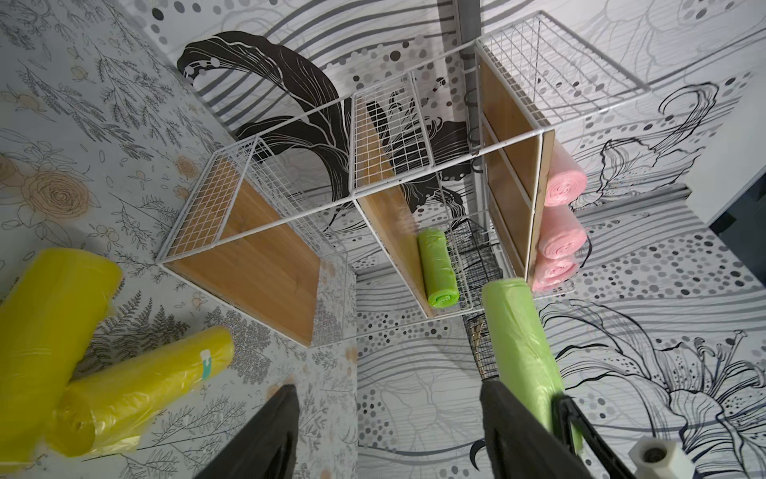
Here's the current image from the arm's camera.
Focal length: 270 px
- the green roll at x=443, y=291 offset left or right of the jaws: right: 87 mm
- sideways and up-down gripper shift to the yellow roll at x=110, y=403: left: 208 mm and down: 104 mm
- distance, fingertips to the pink roll at x=562, y=232: 296 mm
